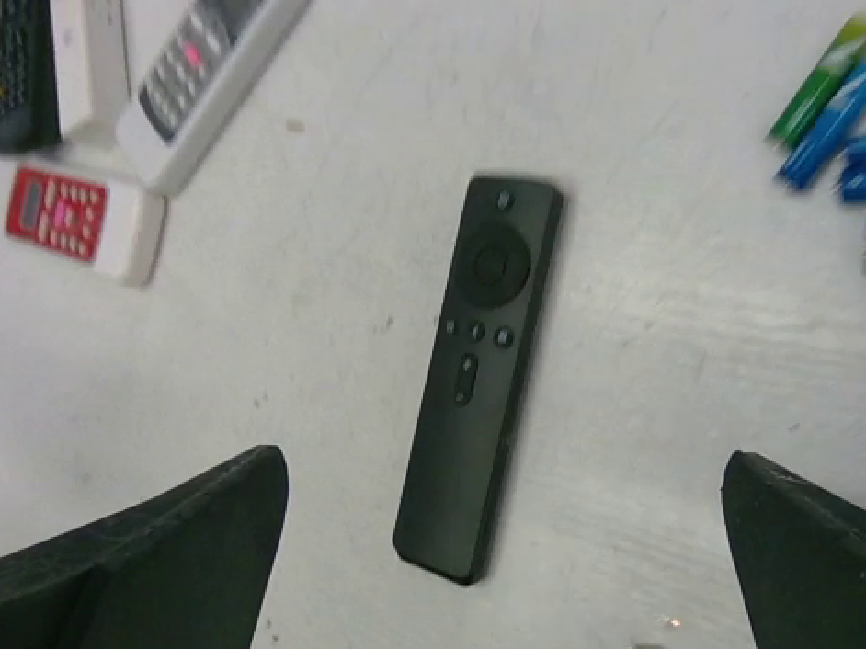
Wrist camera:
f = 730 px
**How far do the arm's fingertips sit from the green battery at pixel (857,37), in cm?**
17.4 cm

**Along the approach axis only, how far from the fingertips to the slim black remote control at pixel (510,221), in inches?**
5.3 in

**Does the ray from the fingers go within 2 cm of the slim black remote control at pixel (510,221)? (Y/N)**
N

